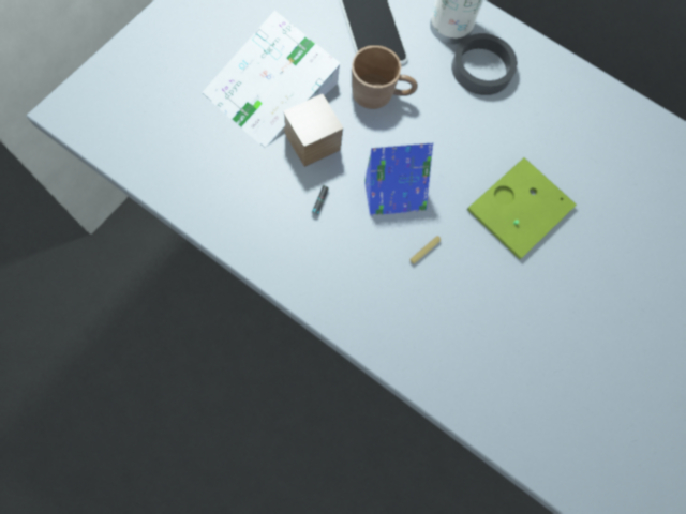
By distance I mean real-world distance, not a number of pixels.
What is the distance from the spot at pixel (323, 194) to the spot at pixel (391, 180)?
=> 9.8 centimetres
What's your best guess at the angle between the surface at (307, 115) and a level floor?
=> 0°
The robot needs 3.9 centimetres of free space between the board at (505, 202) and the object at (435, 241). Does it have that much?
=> yes
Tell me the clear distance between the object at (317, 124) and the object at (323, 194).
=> 4.0 centimetres
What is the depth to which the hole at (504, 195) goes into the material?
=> 0.7 centimetres
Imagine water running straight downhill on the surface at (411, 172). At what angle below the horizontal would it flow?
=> 60°
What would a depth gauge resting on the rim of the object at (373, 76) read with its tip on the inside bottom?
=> 5.5 centimetres
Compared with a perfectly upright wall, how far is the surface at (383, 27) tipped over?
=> 90°
